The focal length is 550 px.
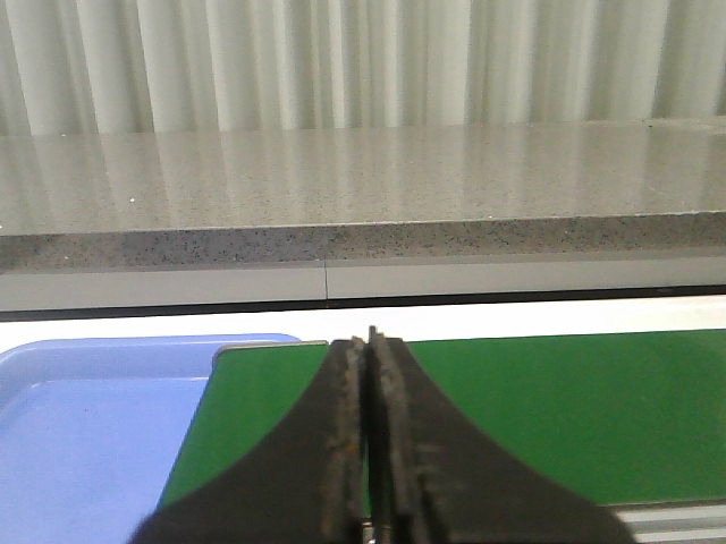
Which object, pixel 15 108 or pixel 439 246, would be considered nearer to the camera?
pixel 439 246

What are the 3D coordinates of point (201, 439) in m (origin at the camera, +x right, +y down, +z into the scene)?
(-0.090, 0.106, 0.310)

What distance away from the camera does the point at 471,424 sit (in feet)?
0.259

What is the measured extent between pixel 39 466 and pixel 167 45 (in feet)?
2.750

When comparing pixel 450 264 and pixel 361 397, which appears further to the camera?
pixel 450 264

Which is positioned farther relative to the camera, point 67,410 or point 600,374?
point 67,410

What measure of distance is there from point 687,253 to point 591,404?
1.098 ft

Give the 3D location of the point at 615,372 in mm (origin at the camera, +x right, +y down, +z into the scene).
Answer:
(157, 78, 350)

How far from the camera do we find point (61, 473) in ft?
1.238

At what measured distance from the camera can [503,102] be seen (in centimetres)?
104.9

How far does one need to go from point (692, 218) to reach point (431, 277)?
0.264 m

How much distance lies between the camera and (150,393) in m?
0.456

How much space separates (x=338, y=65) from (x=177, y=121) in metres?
0.331

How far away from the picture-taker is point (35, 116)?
3.428 ft

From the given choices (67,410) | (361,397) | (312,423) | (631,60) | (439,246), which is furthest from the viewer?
(631,60)

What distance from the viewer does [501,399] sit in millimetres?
329

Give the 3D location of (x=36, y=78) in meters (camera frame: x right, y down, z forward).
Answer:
(-0.599, -0.308, 1.027)

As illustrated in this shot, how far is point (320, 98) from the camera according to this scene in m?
1.084

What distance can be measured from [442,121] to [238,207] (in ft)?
1.869

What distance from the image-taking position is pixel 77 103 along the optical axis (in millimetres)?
1080

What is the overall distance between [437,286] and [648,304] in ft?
0.688

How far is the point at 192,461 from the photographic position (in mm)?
295

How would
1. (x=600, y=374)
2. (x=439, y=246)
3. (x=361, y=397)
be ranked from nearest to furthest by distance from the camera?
1. (x=361, y=397)
2. (x=600, y=374)
3. (x=439, y=246)
